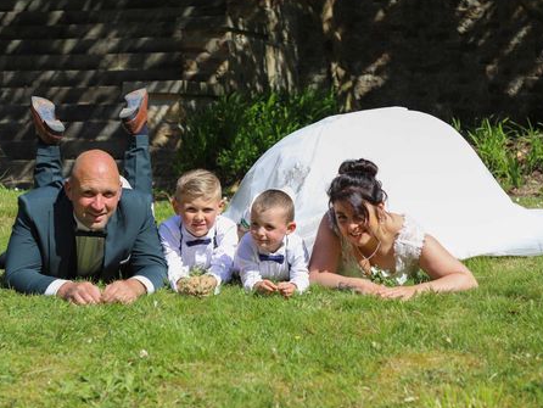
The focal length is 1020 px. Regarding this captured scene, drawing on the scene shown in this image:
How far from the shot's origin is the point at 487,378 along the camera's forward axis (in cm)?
434

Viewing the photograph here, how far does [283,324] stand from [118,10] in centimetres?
1227

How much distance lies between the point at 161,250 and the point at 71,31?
34.8ft

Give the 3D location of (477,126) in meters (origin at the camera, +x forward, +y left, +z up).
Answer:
(15.66, -3.16, 1.19)

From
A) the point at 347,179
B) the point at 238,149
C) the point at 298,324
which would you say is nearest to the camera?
the point at 298,324

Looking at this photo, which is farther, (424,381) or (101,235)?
(101,235)

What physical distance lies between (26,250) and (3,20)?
1150cm

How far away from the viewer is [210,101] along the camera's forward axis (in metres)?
14.1

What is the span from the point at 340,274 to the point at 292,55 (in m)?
10.6

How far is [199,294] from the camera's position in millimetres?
6099

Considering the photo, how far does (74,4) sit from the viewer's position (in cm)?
1698

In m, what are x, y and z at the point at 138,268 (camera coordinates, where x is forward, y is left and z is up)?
(6.48, 0.84, -0.41)

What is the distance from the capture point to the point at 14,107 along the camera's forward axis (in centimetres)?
1472

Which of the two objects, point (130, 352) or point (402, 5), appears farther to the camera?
point (402, 5)

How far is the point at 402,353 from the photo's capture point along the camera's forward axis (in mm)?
4758

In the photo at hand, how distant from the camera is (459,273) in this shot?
20.7 ft

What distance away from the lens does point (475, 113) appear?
16117 mm

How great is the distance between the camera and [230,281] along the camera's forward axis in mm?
6850

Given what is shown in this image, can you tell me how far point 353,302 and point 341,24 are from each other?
11327mm

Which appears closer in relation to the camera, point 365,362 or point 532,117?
point 365,362

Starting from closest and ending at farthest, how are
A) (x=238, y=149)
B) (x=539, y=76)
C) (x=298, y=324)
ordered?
1. (x=298, y=324)
2. (x=238, y=149)
3. (x=539, y=76)

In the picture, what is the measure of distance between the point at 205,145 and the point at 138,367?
8.08 metres

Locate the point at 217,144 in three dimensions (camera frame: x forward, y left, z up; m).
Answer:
(12.68, 0.67, 0.74)
